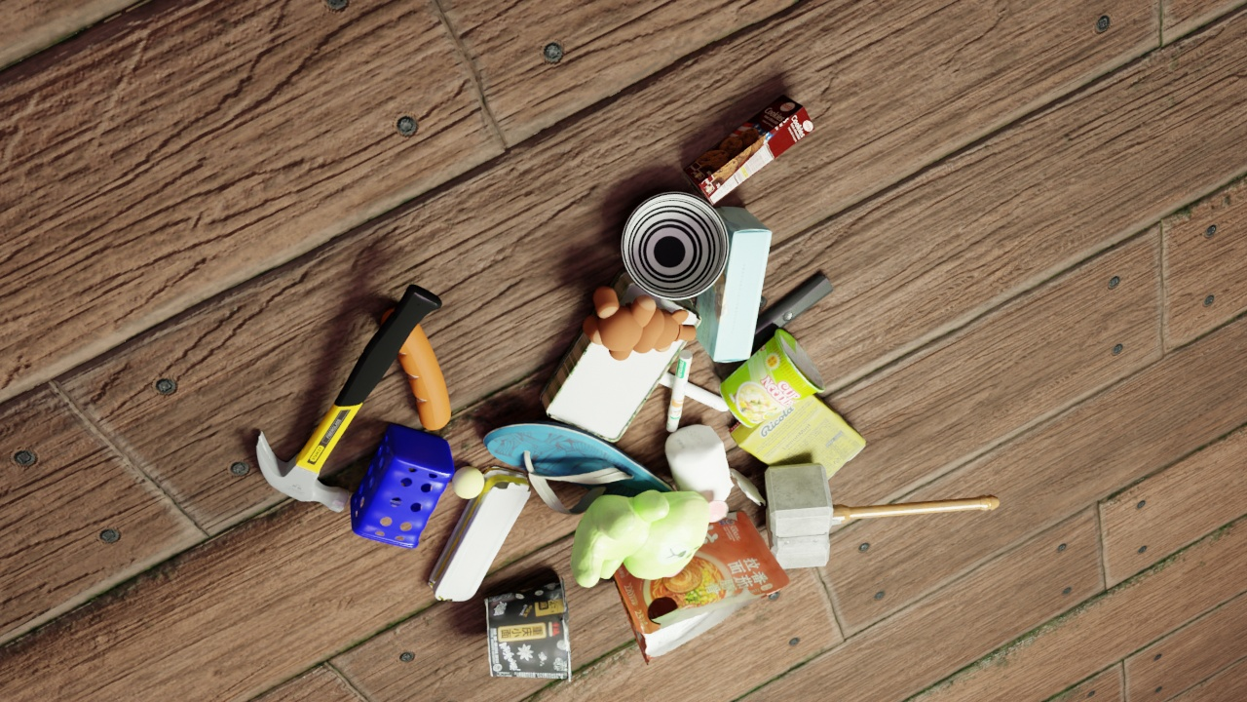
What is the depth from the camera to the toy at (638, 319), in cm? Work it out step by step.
Opposite edges: (587, 317), (694, 339)
Physical size across the line of sight: about 12.6 cm
Apparent size = sqrt((694 - 587)^2 + (339 - 317)^2) = 109 px
Focal length: about 890 px
Distance from the camera = focal length * physical size / apparent size = 890 * 12.6 / 109 = 102.9 cm
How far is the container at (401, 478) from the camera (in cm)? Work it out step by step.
Opposite edges: (429, 433), (374, 540)
Physical size across the line of sight: about 14.5 cm
Apparent size = sqrt((429 - 374)^2 + (540 - 433)^2) = 120 px
Distance from the camera = focal length * physical size / apparent size = 890 * 14.5 / 120 = 107.5 cm
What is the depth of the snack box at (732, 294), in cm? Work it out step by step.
Opposite edges: (747, 210), (715, 362)
Physical size across the line of sight: about 18.7 cm
Apparent size = sqrt((747 - 715)^2 + (362 - 210)^2) = 155 px
Distance from the camera = focal length * physical size / apparent size = 890 * 18.7 / 155 = 107.4 cm
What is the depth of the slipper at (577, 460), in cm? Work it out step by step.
Opposite edges: (483, 440), (671, 489)
Physical size across the line of sight: about 25.0 cm
Apparent size = sqrt((671 - 483)^2 + (489 - 440)^2) = 194 px
Distance from the camera = focal length * physical size / apparent size = 890 * 25.0 / 194 = 114.7 cm
